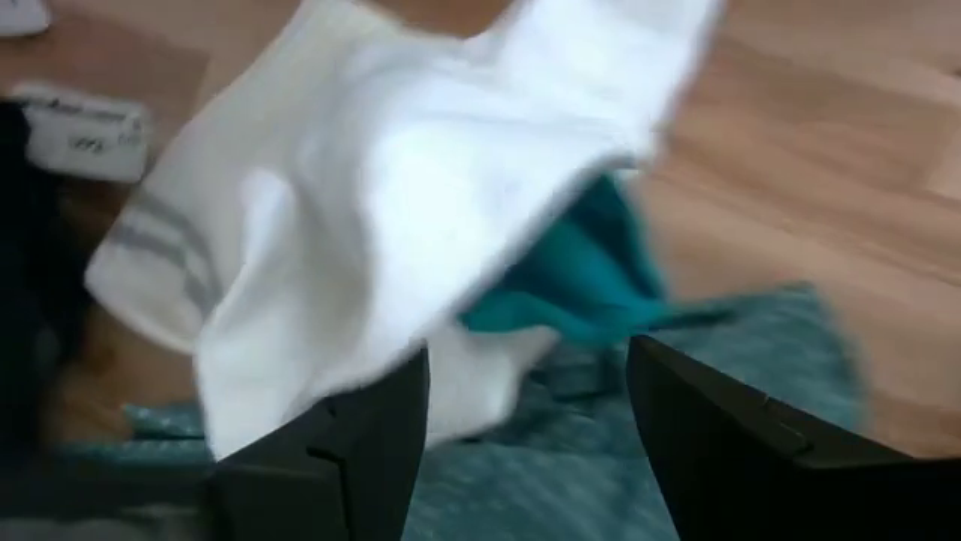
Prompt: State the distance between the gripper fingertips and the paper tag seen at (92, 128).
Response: About 26 cm

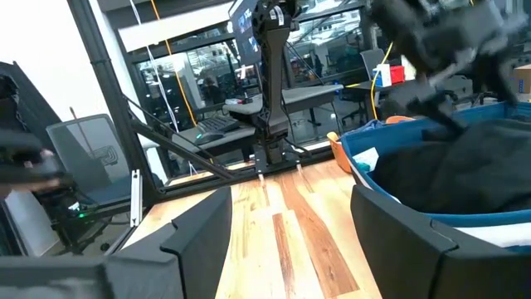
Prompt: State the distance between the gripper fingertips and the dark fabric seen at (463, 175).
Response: About 27 cm

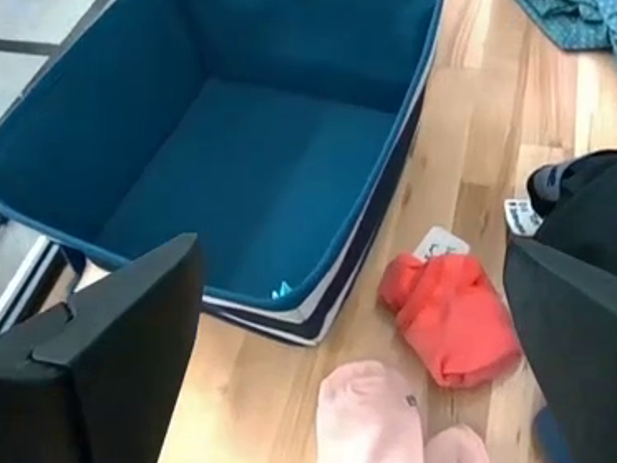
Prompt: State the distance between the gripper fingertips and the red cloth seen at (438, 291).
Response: About 27 cm

